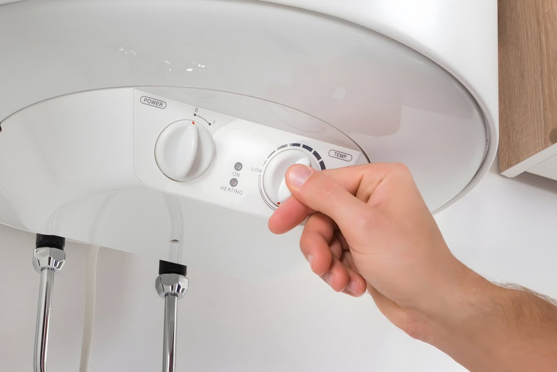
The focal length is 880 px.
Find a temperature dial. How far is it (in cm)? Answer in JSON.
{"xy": [280, 168], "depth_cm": 65.4}
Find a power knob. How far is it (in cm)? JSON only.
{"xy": [184, 150], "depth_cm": 63.5}
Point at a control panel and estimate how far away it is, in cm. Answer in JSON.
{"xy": [222, 155], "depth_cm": 64.8}
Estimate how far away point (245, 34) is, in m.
0.565
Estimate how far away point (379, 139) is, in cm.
65.1
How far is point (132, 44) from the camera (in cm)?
57.5
